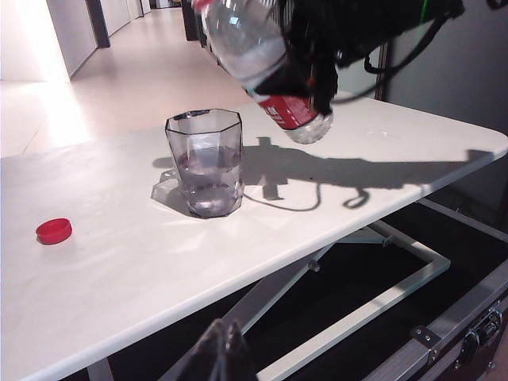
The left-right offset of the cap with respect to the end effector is 8.2 inches to the left.
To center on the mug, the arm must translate left.
